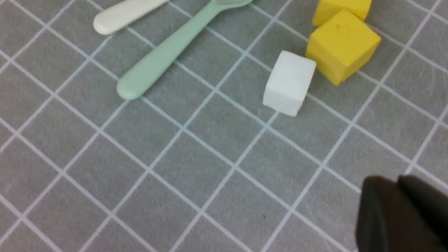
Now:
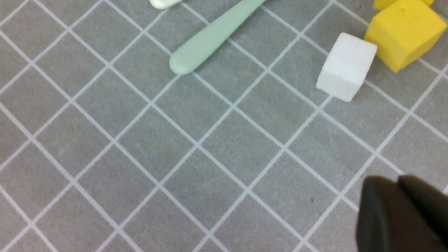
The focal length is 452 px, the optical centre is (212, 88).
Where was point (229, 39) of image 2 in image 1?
[176, 61]
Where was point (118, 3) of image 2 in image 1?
[61, 31]
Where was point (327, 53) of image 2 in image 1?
[270, 71]
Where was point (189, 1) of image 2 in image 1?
[134, 25]
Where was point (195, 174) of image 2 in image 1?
[148, 200]
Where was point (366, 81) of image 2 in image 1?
[309, 96]
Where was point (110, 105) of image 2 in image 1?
[57, 135]
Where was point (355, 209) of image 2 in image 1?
[306, 222]
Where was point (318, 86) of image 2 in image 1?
[264, 103]
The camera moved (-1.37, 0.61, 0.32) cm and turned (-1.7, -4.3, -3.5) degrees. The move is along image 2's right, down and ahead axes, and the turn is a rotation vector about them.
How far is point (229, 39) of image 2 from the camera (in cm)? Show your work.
In image 1: (176, 61)
Lens distortion: small
With the camera's turn undone = (176, 61) rotated by (1.7, 4.3, 3.5) degrees = (212, 47)
Parallax in x = 212 - 229 = -17 px
Pixels from centre = 212 - 212 = 0 px
Depth = (focal length * move right - pixels from centre * move ahead) / parallax = (452 * (-1.37) - 0 * 0.32) / (-17) = (-619.24 - 0) / (-17) = -619.24 / (-17) = 36.4 cm
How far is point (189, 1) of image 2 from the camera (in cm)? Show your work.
In image 1: (134, 25)
Lens distortion: small
With the camera's turn undone = (134, 25) rotated by (1.7, 4.3, 3.5) degrees = (173, 8)
Parallax in x = 173 - 189 = -16 px
Pixels from centre = 173 - 212 = -39 px
Depth = (focal length * move right - pixels from centre * move ahead) / parallax = (452 * (-1.37) - (-39) * 0.32) / (-16) = (-619.24 - (-12.48)) / (-16) = -606.76 / (-16) = 37.9 cm
